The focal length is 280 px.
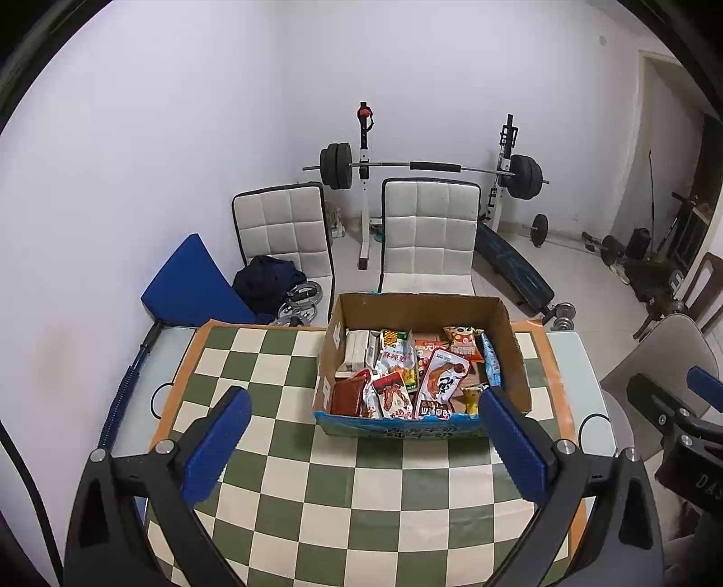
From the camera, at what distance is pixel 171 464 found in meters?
0.057

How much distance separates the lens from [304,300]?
110.6 centimetres

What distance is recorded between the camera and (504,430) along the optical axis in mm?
85

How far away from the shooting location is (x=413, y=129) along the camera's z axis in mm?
1674

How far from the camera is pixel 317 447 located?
431 millimetres

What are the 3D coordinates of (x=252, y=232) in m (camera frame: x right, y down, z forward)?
(-0.480, -0.313, 1.089)

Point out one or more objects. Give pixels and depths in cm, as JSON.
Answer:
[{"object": "checkered table", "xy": [289, 496], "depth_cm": 36.5}, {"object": "cardboard box", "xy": [424, 426], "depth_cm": 37.1}]

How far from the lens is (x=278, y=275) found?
1.093 metres

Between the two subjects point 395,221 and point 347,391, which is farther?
point 395,221

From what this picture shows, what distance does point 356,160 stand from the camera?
68.97 inches

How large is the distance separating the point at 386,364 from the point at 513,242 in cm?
208.1

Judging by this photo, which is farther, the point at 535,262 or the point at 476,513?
the point at 535,262

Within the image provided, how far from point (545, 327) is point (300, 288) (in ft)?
4.696

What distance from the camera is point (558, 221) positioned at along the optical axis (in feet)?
6.659

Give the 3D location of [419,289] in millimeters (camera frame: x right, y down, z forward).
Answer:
(225, -68, 1125)

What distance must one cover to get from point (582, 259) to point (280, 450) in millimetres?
2694

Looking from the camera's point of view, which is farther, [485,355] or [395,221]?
[395,221]

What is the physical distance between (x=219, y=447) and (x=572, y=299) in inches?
85.53
